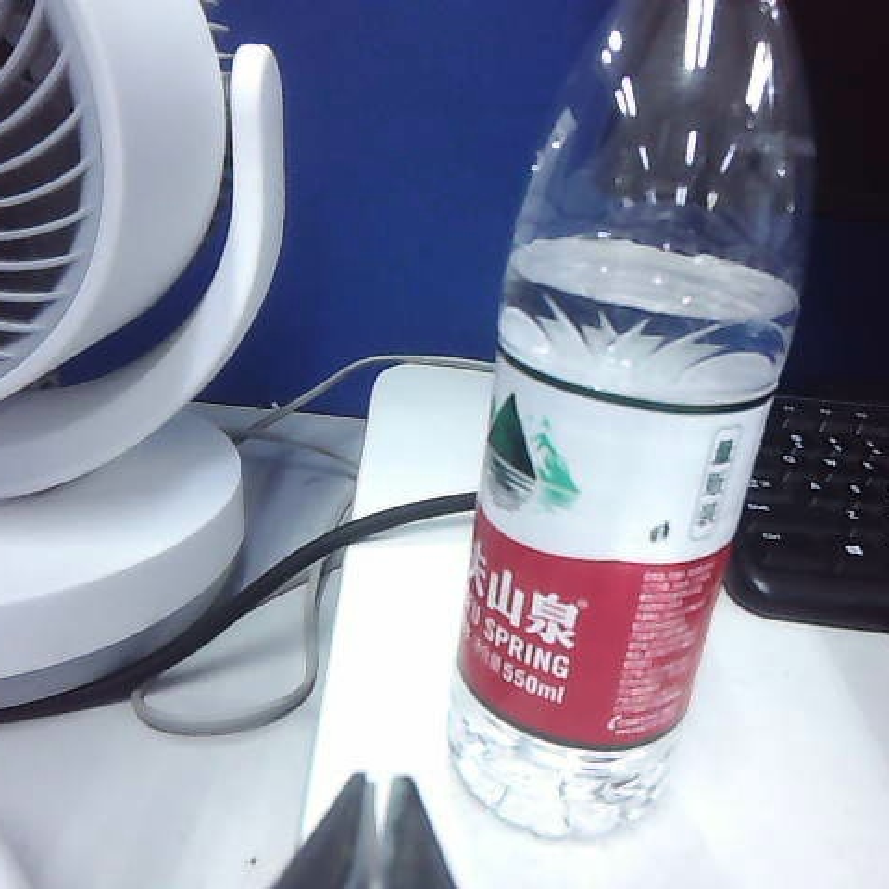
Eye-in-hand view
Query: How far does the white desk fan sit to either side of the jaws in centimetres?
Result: left 14.9 centimeters
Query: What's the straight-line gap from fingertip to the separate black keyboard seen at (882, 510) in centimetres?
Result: roughly 31.7 centimeters
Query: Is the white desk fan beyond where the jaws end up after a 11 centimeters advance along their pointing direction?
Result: yes
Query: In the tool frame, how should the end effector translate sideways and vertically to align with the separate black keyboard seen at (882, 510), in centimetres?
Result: right 18.2 centimeters / down 11.5 centimeters
